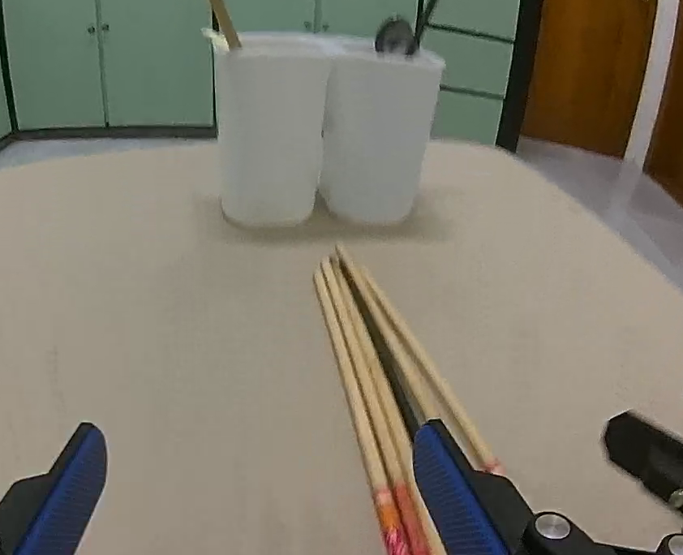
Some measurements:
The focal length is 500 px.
| pixel of the beige table | (113, 326) |
| depth of the spot at (86, 40) | 160.7 cm |
| the dark spoon or the spot at (447, 72) nearer camera | the dark spoon |
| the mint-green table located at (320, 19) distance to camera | no mint-green table visible |
